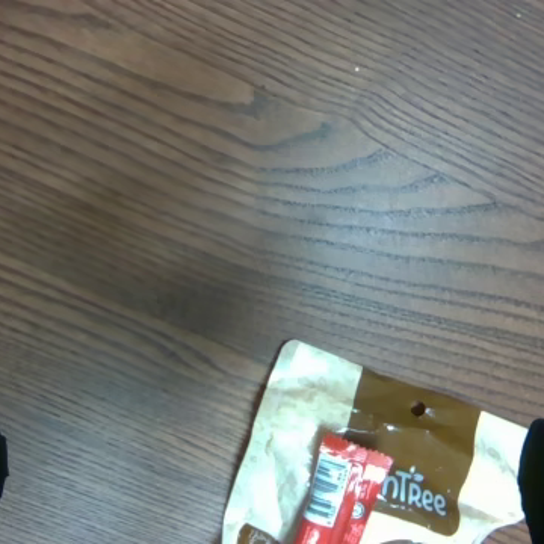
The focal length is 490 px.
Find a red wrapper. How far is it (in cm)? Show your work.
Position in the image: (352, 467)
Edges: (311, 487), (368, 511)
Span in pixels = √((368 − 311)² + (511 − 487)²) = 62 px
True span ≈ 2.9 cm
Depth = focal length × true span ÷ span in pixels = 490 × 2.9 ÷ 62 = 22.9 cm
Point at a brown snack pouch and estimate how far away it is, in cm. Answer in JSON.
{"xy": [454, 446], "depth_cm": 25.6}
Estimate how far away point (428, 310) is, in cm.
25.4
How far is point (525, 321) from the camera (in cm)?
25.7
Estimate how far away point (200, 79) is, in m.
0.23
